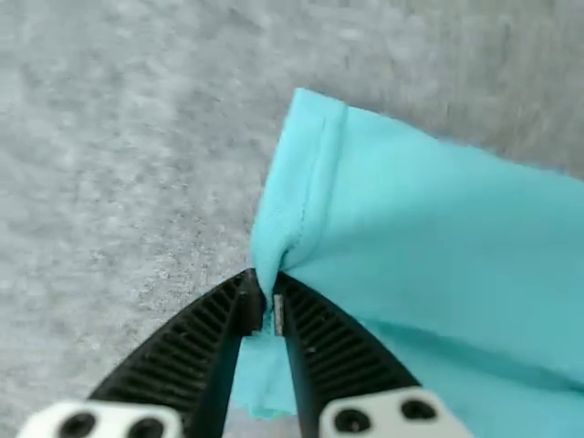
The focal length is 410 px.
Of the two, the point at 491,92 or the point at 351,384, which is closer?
the point at 351,384

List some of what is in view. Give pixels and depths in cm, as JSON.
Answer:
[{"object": "pinched teal shirt", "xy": [429, 229], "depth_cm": 14.6}]

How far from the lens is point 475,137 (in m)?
0.156

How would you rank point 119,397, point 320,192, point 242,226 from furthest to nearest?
point 242,226 → point 320,192 → point 119,397

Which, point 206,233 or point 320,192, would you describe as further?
point 206,233

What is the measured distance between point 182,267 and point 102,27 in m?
0.092

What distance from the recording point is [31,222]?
16.2cm

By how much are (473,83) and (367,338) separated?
107 mm

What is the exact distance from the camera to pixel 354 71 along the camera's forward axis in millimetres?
150

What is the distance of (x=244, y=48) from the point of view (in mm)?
147

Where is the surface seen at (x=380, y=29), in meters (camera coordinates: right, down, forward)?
(0.035, -0.066, 0.147)

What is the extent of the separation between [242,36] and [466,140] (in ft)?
0.298

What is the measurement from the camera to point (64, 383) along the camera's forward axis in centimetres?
17.9

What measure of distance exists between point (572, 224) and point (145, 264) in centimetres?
15.8

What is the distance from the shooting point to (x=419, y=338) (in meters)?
0.153

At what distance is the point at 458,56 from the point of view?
15.0 cm

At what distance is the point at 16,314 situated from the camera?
17.1cm

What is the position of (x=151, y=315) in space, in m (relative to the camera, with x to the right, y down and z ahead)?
(-0.053, 0.041, 0.172)
